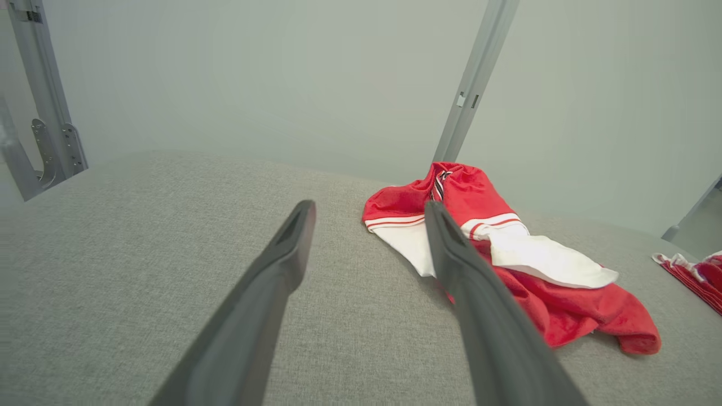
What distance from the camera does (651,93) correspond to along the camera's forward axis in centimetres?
67.9

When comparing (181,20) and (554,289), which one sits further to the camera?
(181,20)

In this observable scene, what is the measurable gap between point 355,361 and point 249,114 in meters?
0.62

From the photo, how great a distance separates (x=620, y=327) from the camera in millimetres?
231

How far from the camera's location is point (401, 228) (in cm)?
31.9

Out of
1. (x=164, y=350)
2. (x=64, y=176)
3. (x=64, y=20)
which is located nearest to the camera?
(x=164, y=350)

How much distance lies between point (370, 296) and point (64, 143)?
87.0 centimetres

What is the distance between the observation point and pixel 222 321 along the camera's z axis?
6.2 centimetres

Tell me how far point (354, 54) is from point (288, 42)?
5.72 inches

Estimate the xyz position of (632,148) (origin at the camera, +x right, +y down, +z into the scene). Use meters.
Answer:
(0.786, -0.131, 0.756)

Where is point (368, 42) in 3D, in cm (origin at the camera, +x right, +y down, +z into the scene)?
(1.8, -33.3, 59.8)

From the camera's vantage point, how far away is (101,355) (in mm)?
160

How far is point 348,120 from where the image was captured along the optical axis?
68.5cm

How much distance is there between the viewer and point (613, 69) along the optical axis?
64.7 cm

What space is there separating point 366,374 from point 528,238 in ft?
0.68

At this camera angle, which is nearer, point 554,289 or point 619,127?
point 554,289

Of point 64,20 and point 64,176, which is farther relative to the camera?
point 64,176

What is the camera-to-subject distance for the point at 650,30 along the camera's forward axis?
602mm

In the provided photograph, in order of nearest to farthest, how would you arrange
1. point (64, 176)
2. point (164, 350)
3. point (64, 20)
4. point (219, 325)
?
1. point (219, 325)
2. point (164, 350)
3. point (64, 20)
4. point (64, 176)

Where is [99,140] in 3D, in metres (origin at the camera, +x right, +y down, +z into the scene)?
(-0.656, -0.135, 0.662)

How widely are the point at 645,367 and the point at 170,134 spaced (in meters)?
0.91

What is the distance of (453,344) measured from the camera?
0.21 meters

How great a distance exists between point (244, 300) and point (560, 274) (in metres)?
0.27
